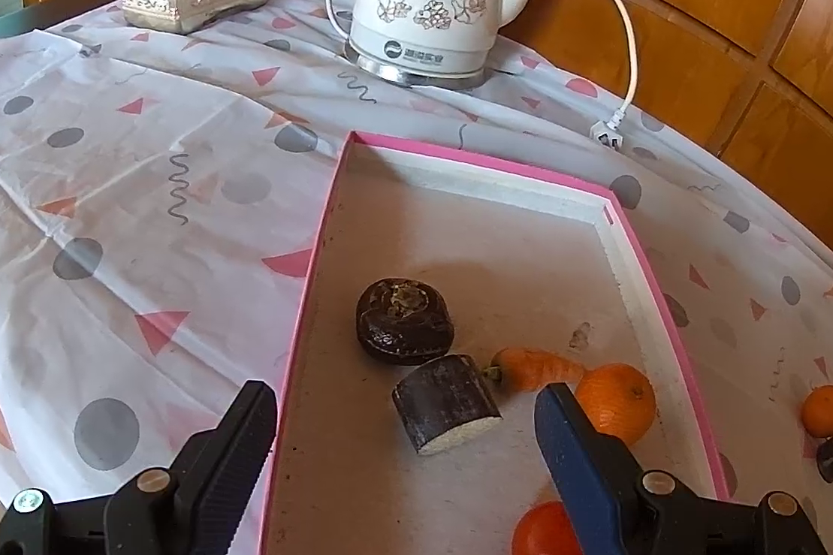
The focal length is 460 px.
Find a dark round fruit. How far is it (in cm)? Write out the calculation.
Position in the image: (405, 322)
Edge pixels: (355, 322), (452, 322)
Size in the image = 452 - 355 = 97 px
Real size ≈ 4.1 cm
Distance from the camera = focal length × real size / size in the image = 460 × 4.1 / 97 = 19.4 cm
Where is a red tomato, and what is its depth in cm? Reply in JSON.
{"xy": [544, 542], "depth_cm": 13.3}
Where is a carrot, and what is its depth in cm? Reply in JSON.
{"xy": [540, 369], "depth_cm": 19.0}
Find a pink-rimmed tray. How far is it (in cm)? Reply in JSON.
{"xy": [508, 267], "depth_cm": 25.8}
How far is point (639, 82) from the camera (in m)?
0.45
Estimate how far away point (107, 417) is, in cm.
14.9
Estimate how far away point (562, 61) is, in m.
0.48
